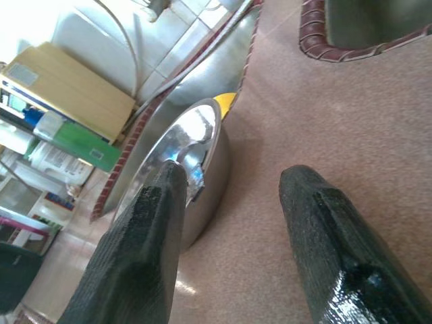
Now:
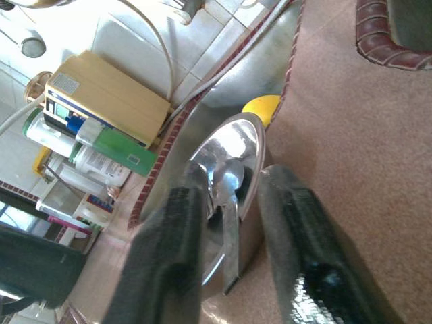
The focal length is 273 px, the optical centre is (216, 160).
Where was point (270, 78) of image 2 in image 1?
[232, 78]
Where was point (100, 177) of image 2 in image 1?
[59, 176]
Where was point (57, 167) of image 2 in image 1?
[11, 165]
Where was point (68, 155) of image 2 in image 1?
[23, 152]
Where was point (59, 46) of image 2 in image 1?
[15, 36]
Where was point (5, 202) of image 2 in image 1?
out of view
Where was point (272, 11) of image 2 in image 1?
[234, 15]
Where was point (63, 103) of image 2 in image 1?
[20, 95]
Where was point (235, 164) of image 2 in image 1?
[197, 147]
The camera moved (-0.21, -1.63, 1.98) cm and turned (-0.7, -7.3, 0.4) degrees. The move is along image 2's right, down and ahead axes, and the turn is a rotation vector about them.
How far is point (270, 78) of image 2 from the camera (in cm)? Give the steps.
Same point in image 1: (232, 78)
Lens distortion: small
Without the rotation = (232, 78) rotated by (0.7, 7.3, -0.4) degrees = (267, 73)
Parallax in y = 73 - 78 = -5 px, too small to triangulate
Depth ≈ 49.6 cm
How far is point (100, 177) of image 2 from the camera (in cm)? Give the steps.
Same point in image 1: (59, 176)
Lens distortion: small
Without the rotation = (59, 176) rotated by (0.7, 7.3, -0.4) degrees = (103, 173)
Parallax in y = 173 - 177 = -4 px, too small to triangulate
Depth ≈ 89.1 cm
